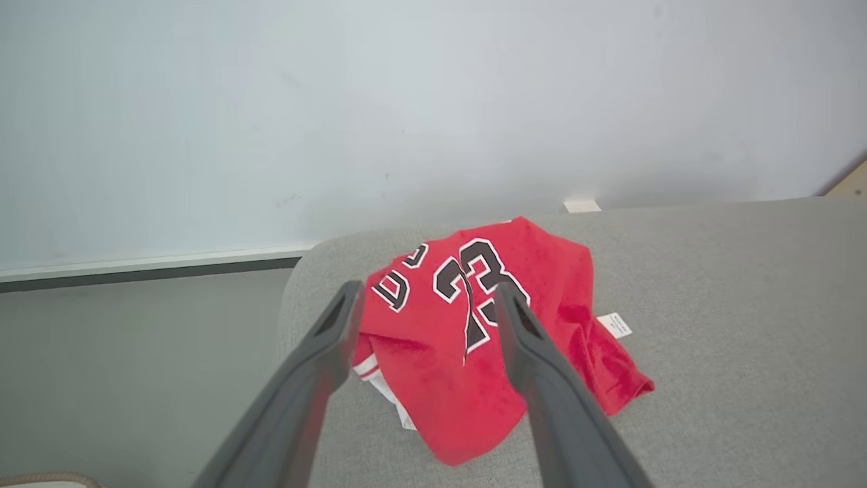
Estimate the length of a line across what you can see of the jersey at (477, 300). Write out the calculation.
Physical size ≈ 14.6 cm
Endpoints: (455, 233), (518, 420)
Apparent size = √((518 - 455)² + (420 - 233)²) = 197 px
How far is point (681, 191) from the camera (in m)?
0.831
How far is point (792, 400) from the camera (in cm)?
28.5
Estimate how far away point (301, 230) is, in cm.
70.1
